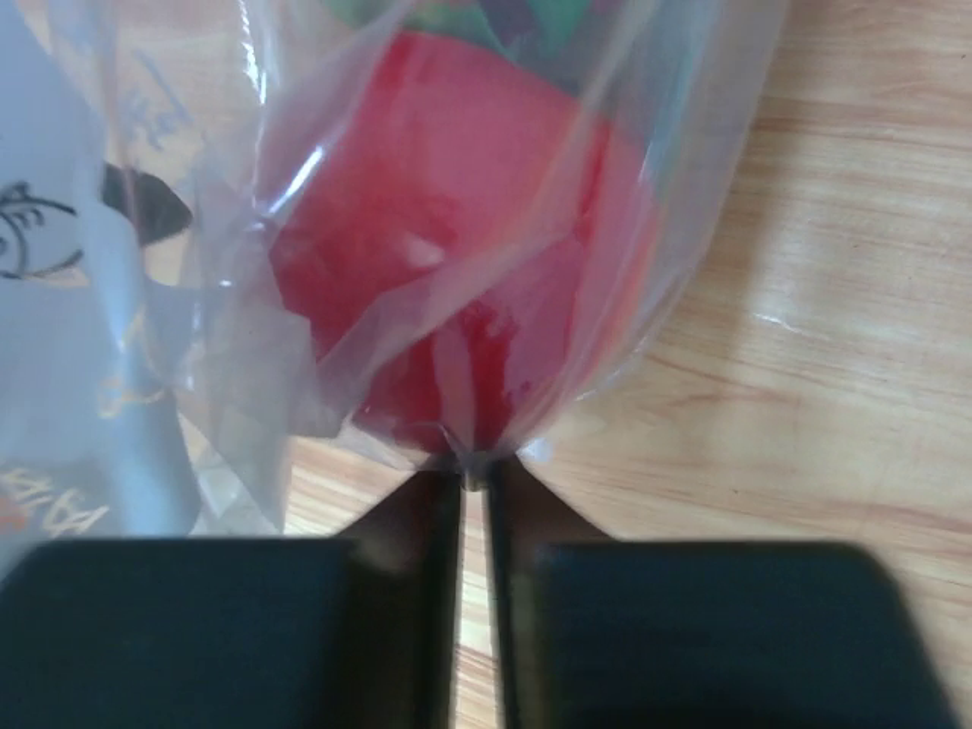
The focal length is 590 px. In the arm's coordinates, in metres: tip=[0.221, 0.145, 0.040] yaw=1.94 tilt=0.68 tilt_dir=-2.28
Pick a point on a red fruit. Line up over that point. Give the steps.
Red fruit: pixel (460, 251)
Going straight down, the gripper lands at: (509, 406)
Gap right in the image: about 0.004 m
Gap up in the image: about 0.050 m
Image right, in the arm's axes = (cos(yaw), sin(yaw)) = (cos(1.94), sin(1.94)) = (-0.361, 0.933)
Image up, in the arm's axes = (-sin(yaw), cos(yaw)) = (-0.933, -0.361)
Move = gap right * image right + gap up * image up = 0.004 * (-0.361, 0.933) + 0.050 * (-0.933, -0.361) = (-0.048, -0.014) m
Target = tip + move = (0.221, 0.145) + (-0.048, -0.014) = (0.173, 0.131) m
Length of the move = sqrt((-0.048)^2 + (-0.014)^2) = 0.050 m
Lined up to begin with (within 0.02 m)? 0.050 >= 0.02, so no
